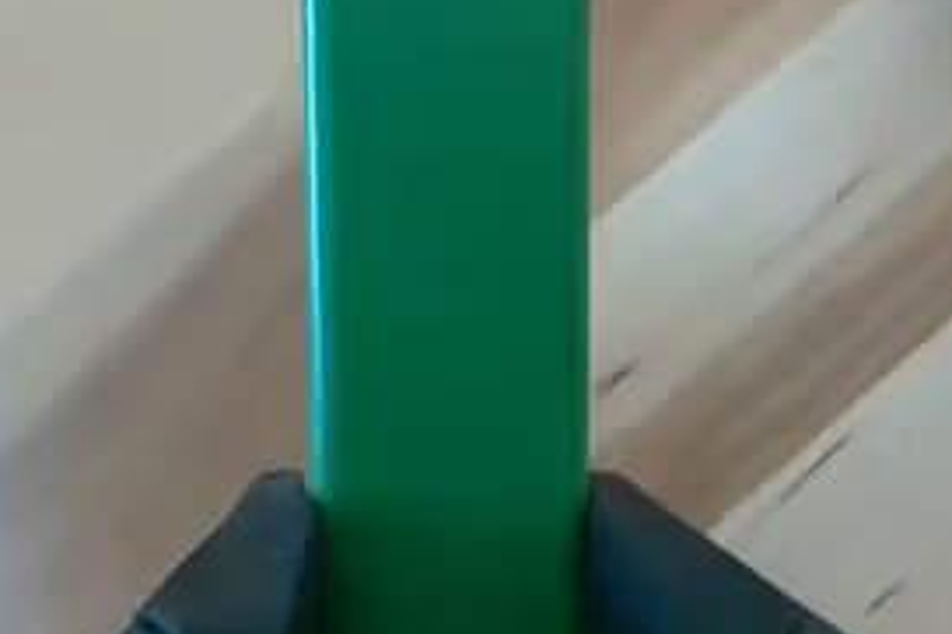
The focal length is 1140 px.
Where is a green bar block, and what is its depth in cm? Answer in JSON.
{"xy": [446, 54], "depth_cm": 9.0}
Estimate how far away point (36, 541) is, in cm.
16.3
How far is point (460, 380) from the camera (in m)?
0.092
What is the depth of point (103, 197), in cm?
16.5
